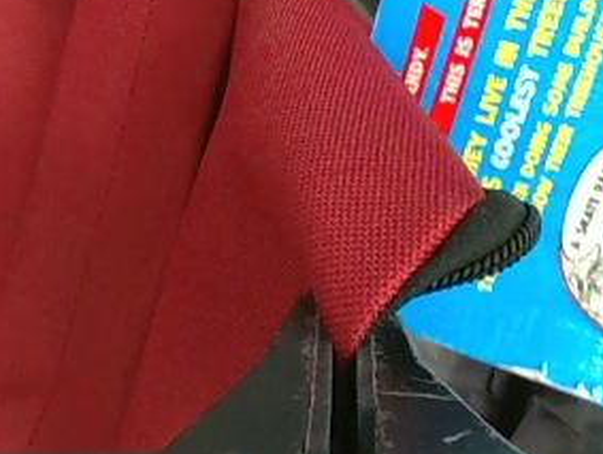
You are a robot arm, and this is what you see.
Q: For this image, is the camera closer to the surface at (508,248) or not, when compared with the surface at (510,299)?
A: yes
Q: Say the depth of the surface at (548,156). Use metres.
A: 0.182 metres
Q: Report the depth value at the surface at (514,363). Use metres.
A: 0.199 metres
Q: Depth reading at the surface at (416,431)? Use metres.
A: 0.085 metres
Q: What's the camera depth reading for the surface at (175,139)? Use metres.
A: 0.335 metres
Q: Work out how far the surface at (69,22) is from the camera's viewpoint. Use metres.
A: 0.336 metres
